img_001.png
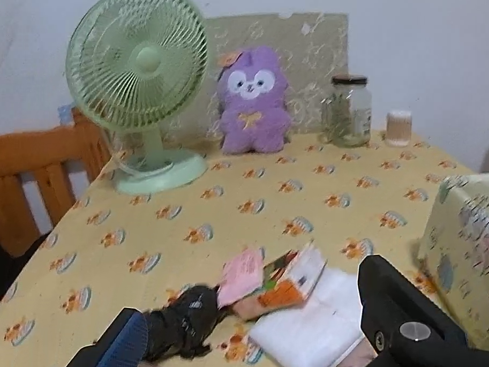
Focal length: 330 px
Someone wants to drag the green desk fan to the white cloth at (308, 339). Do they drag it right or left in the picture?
Right.
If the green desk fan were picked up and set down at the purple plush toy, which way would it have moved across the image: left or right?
Right.
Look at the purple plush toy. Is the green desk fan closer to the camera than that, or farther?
Closer.
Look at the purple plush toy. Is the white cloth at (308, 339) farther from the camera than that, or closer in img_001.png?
Closer.
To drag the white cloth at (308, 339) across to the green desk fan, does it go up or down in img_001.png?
Up.
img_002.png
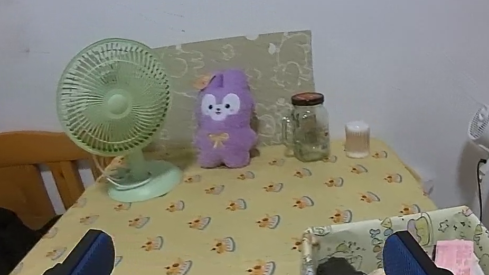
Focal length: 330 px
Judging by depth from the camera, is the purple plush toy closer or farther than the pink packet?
Farther.
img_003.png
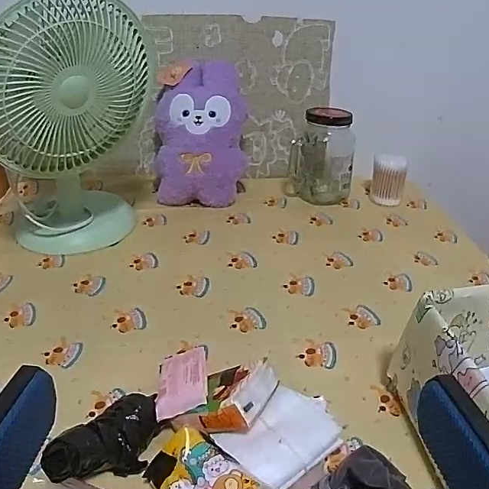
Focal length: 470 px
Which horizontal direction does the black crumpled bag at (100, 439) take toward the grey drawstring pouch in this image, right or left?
Right.
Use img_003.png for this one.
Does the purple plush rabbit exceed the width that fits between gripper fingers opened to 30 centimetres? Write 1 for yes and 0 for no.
0
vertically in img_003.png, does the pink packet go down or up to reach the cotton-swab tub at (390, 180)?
Up.
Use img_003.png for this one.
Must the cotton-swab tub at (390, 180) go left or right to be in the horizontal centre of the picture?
Left.
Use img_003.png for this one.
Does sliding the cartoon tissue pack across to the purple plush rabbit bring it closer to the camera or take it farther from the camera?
Farther.
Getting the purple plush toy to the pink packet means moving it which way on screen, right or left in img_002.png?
Right.
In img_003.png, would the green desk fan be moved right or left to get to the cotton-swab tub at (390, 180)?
Right.
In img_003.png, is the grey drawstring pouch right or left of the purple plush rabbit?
Right.
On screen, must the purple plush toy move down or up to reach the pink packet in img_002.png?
Down.
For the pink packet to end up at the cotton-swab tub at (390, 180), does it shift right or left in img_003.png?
Right.
